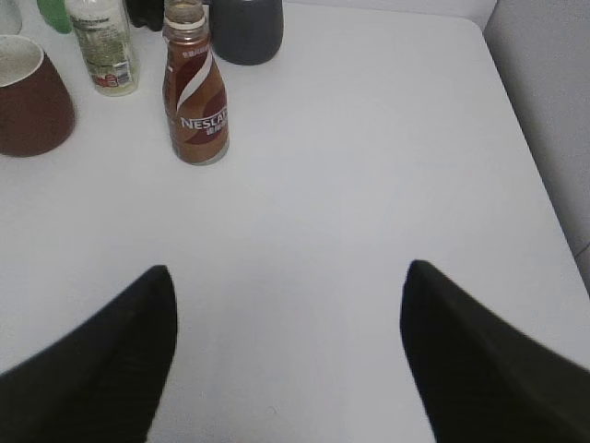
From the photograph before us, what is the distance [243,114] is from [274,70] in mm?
82

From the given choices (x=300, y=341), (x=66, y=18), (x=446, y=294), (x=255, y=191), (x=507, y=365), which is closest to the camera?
(x=507, y=365)

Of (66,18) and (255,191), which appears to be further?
(66,18)

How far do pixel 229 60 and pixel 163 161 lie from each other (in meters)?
0.163

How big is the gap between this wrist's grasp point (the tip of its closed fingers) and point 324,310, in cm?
25.5

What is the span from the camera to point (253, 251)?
0.394m

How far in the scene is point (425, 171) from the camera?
460 mm

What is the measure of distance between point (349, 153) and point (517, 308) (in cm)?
20.9

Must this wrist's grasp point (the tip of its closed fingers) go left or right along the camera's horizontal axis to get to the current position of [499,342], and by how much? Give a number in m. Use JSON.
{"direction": "right", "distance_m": 0.037}

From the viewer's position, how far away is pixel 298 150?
464 millimetres

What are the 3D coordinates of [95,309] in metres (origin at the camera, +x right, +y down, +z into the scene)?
(-0.157, 0.082, 0.354)

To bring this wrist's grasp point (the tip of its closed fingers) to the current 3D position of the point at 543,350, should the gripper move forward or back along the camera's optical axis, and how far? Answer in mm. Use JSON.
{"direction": "back", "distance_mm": 42}

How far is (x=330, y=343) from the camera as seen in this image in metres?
0.352

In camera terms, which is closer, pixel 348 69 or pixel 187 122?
pixel 187 122

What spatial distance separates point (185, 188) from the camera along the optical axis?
42.7 centimetres

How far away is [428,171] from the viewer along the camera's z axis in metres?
0.460

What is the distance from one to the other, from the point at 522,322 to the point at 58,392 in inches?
15.17

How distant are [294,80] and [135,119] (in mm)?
182

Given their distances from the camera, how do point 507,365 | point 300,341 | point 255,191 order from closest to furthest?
point 507,365
point 300,341
point 255,191

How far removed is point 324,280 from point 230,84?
26.0 centimetres

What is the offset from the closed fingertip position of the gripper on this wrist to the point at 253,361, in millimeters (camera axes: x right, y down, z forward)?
(-32, 92, 219)

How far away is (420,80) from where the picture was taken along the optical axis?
1.773ft

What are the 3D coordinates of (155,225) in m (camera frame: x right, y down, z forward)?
(-0.125, 0.019, 0.401)

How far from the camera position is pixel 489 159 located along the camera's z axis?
47.5 centimetres

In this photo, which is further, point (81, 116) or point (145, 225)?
point (81, 116)

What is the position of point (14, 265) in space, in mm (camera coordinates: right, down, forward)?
(-230, 49, 371)

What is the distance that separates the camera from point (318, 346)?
35.1 cm
